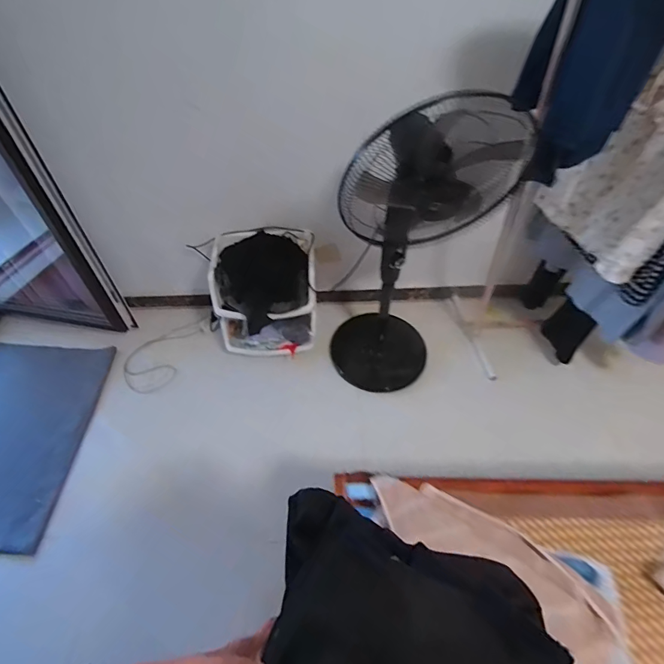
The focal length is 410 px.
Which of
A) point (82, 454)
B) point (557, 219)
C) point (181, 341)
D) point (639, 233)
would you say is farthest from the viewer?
point (181, 341)

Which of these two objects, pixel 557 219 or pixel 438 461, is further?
pixel 438 461

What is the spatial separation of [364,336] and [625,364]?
94.2cm

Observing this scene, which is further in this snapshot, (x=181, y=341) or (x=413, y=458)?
(x=181, y=341)

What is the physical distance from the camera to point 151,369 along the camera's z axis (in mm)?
1808

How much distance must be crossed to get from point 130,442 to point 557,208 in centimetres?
181.4

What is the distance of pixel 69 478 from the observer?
60.29 inches

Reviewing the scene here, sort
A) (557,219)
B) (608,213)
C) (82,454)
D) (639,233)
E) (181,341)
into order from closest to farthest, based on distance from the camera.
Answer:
(639,233) < (608,213) < (557,219) < (82,454) < (181,341)

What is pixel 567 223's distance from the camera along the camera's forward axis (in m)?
1.344

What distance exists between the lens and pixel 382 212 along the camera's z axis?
44.82 inches

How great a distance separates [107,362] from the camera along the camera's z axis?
1815 millimetres

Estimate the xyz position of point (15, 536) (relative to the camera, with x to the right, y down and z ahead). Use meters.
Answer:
(-1.118, 0.712, 1.372)

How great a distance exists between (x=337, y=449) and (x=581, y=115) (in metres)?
1.304

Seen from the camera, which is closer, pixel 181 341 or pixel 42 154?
pixel 42 154

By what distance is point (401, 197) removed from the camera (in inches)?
41.70

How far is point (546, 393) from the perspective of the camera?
168.7 cm

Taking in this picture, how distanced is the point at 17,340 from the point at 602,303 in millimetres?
2417

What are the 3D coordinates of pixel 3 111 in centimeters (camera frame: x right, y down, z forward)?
(-85.8, -57.7, 93.2)

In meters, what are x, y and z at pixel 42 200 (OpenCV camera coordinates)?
(-0.970, -0.442, 1.230)

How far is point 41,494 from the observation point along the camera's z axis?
1476mm

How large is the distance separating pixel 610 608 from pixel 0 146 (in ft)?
5.674

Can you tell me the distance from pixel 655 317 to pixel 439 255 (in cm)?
75.3

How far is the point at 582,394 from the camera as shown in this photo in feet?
5.442
